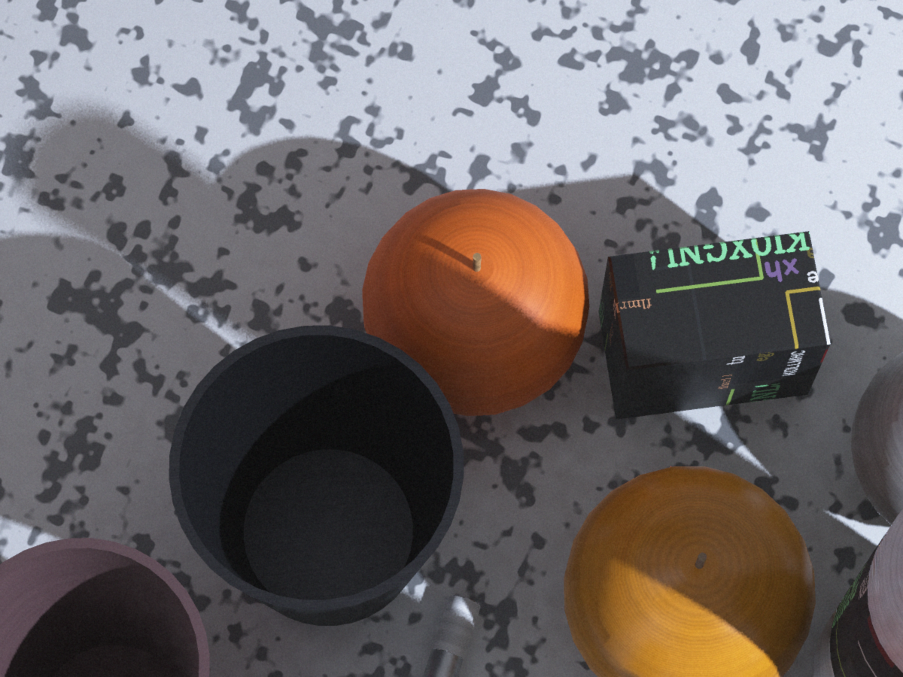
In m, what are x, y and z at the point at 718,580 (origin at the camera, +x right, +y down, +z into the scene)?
(0.078, 0.071, 0.778)

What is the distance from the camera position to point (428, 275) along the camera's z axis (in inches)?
32.01

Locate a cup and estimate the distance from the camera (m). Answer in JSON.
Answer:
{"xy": [317, 472], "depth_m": 0.856}

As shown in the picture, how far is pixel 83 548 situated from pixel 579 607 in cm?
14.9

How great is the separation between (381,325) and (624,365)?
76 millimetres

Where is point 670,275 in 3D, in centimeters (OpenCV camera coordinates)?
(6.8, -1.9, 82.2)

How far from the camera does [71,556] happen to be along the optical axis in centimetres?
76.8

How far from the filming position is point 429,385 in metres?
0.782

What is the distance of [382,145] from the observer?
89.5 cm

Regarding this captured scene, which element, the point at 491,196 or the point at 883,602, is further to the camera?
the point at 491,196

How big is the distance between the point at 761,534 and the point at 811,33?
8.06 inches

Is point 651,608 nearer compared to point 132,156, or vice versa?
point 651,608

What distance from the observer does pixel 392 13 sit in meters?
0.910

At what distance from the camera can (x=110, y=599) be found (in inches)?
31.49

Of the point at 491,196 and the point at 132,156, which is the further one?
the point at 132,156

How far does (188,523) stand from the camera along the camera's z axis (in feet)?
2.522

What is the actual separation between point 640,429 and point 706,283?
0.216 ft

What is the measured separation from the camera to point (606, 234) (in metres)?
0.886
